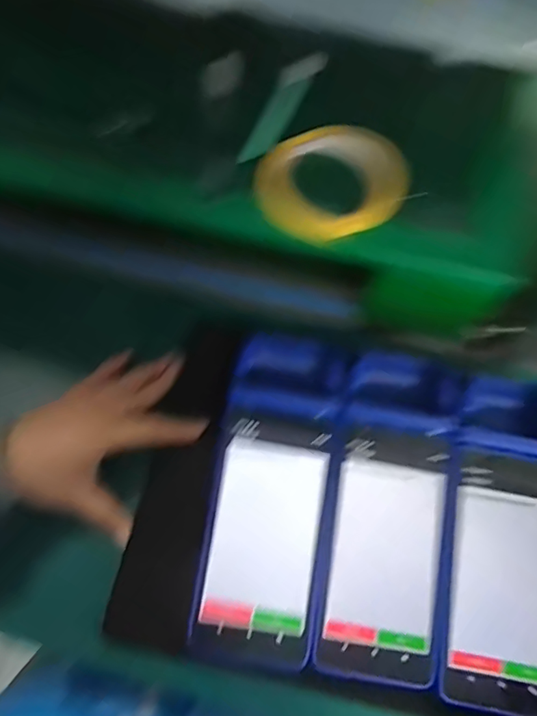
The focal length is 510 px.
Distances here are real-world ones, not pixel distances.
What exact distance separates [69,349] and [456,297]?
38.9 cm

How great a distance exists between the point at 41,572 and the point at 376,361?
286 mm

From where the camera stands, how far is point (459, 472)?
0.36m

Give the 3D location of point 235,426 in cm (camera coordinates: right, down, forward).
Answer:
(-2.3, 4.8, 35.9)

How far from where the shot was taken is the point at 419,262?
42.1 cm

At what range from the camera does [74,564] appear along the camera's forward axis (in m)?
0.38

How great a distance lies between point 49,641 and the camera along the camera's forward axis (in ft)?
1.20

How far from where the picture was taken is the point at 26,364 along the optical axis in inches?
20.38

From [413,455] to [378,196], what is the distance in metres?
0.19

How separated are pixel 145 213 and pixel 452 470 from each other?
36.5 centimetres

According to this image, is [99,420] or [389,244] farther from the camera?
[389,244]

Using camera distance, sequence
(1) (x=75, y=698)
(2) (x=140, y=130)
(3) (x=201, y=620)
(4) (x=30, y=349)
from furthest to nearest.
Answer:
(4) (x=30, y=349), (2) (x=140, y=130), (1) (x=75, y=698), (3) (x=201, y=620)

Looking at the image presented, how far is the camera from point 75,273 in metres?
0.50

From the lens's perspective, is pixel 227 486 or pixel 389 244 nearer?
pixel 227 486

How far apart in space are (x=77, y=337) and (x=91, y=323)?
0.02 meters

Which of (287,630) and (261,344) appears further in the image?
(261,344)

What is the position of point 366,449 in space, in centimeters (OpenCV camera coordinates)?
(6.9, 6.4, 35.9)

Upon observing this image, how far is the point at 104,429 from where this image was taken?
366 millimetres

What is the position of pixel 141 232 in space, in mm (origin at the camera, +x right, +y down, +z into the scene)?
(-129, -128, 518)

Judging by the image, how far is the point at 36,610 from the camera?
36.2 cm

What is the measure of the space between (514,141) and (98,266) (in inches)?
15.38

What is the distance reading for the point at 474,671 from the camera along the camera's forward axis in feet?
1.05

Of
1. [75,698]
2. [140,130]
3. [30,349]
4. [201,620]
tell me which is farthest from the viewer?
[30,349]
